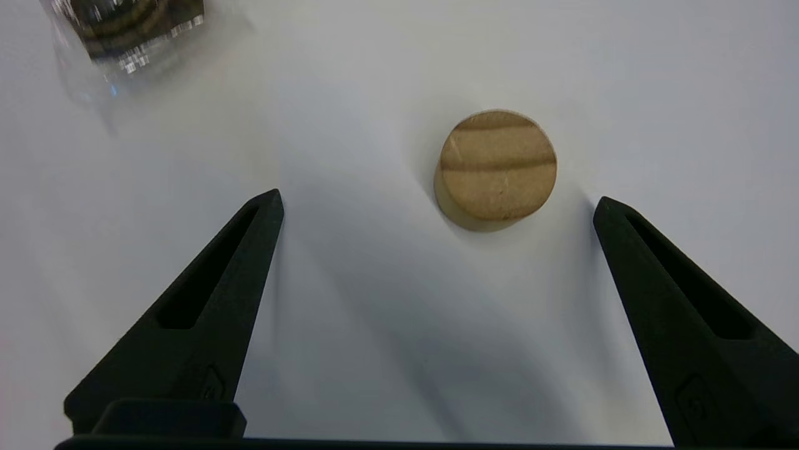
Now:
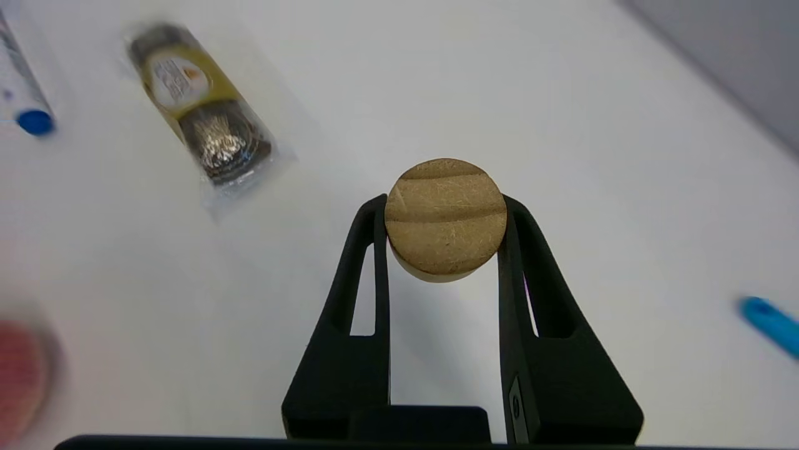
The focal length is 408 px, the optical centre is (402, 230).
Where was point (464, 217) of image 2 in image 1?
moved
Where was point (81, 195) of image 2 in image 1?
out of view
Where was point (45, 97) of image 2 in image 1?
out of view
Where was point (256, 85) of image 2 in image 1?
out of view
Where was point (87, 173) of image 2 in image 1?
out of view
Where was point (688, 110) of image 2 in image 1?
out of view
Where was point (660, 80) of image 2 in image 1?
out of view
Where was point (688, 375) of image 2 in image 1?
out of view
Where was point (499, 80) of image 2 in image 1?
out of view
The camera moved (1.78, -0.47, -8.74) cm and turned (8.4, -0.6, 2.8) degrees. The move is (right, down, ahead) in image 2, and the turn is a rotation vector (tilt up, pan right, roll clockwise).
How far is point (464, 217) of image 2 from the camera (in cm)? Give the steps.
In image 1: it moved, so can't triangulate
Depth by eye: about 12.1 cm
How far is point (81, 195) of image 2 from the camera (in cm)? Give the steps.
In image 1: out of view, so can't triangulate
Depth by eye: about 23.1 cm
